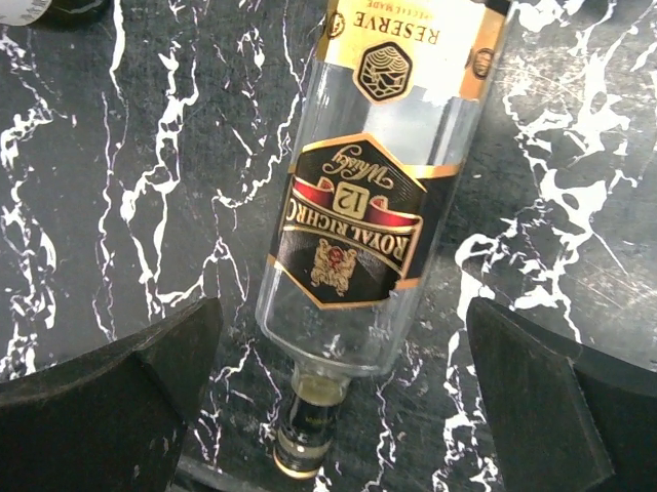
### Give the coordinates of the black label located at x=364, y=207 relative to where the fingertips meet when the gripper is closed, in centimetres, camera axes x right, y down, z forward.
(0.8, -3.5, 1.5)

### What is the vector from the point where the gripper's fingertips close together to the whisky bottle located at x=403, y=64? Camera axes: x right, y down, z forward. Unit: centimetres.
(2.0, -8.2, -0.1)

